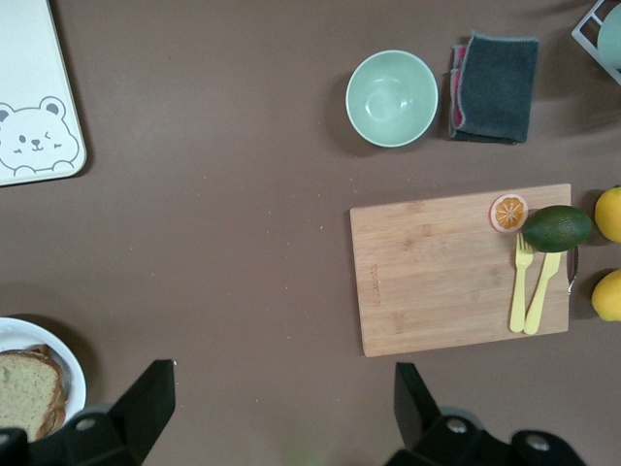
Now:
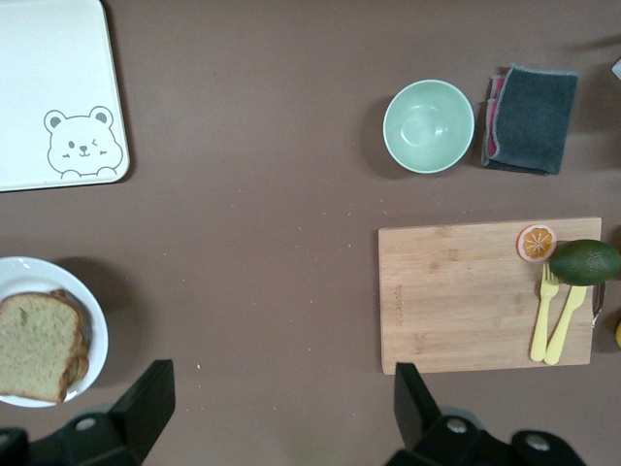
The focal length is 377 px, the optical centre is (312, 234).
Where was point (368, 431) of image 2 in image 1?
[353, 416]
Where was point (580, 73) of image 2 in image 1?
[541, 38]
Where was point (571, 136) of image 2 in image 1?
[535, 103]
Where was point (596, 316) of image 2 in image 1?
[571, 283]
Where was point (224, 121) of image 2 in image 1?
[183, 106]
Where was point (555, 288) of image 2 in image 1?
[530, 257]
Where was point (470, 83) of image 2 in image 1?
[432, 54]
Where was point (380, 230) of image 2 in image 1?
[352, 209]
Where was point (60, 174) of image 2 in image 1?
[13, 171]
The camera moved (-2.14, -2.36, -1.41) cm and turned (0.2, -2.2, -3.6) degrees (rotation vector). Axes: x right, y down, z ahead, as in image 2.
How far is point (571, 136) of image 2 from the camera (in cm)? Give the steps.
In image 1: (535, 103)
Lens distortion: small
Corrected for the turn = (535, 103) rotated by (-0.2, 2.2, 3.6) degrees = (563, 116)
Shift in y = 116 - 136 = -20 px
Pixels from centre = 116 - 234 = -118 px
Depth = (focal length * move down - pixels from centre * move ahead) / shift = (377 * (-2.36) - (-118) * (-1.41)) / (-20) = (-889.72 - 166.38) / (-20) = -1056.1 / (-20) = 52.8 cm
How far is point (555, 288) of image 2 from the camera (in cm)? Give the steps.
In image 1: (530, 257)
Lens distortion: small
Corrected for the turn = (530, 257) rotated by (-0.2, 2.2, 3.6) degrees = (548, 273)
Shift in y = 273 - 288 = -15 px
Pixels from centre = 273 - 234 = 39 px
Depth = (focal length * move down - pixels from centre * move ahead) / shift = (377 * (-2.36) - 39 * (-1.41)) / (-15) = (-889.72 - (-54.99)) / (-15) = -834.73 / (-15) = 55.6 cm
